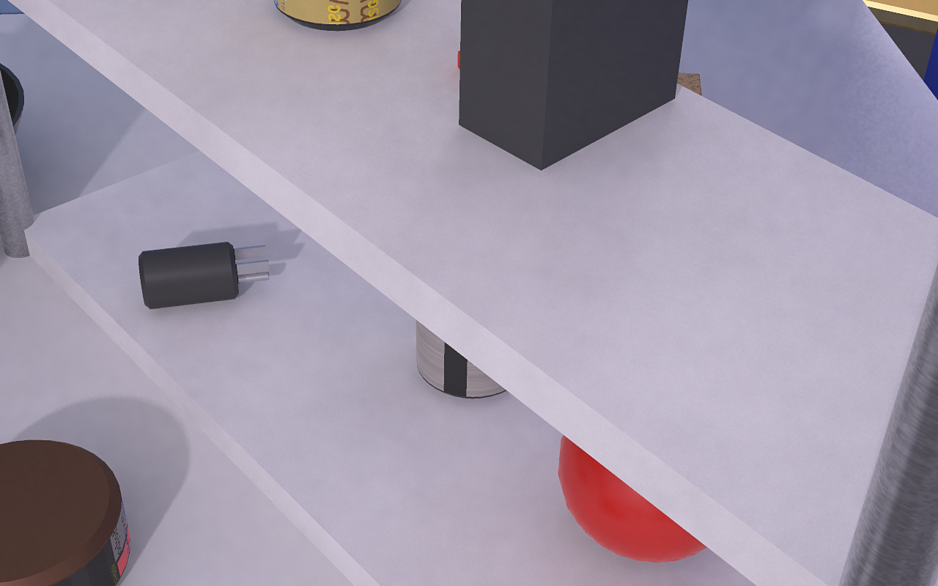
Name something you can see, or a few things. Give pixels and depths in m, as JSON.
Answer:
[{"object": "charger", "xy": [198, 273], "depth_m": 0.635}]

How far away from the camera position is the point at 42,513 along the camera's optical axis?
519 mm

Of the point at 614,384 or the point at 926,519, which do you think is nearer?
the point at 926,519

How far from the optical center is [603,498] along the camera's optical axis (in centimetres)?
49.4

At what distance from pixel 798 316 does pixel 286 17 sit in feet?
0.839

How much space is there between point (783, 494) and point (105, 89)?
0.642m

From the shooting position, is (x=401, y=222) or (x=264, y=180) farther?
(x=264, y=180)

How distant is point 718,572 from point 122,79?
31.0cm

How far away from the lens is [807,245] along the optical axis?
414 millimetres

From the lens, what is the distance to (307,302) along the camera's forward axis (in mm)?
656

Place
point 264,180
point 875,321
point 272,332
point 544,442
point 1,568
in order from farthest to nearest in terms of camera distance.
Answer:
point 272,332 > point 544,442 > point 1,568 > point 264,180 > point 875,321

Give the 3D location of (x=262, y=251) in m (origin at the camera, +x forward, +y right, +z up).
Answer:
(0.656, -0.104, 0.021)

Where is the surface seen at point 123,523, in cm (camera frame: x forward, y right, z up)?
(53.2, -14.2, -9.5)

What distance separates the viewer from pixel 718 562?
529mm

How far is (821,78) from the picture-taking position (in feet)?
2.911

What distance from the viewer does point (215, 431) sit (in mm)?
593

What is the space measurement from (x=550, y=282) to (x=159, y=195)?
1.284ft

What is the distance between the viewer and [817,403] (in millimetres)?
356
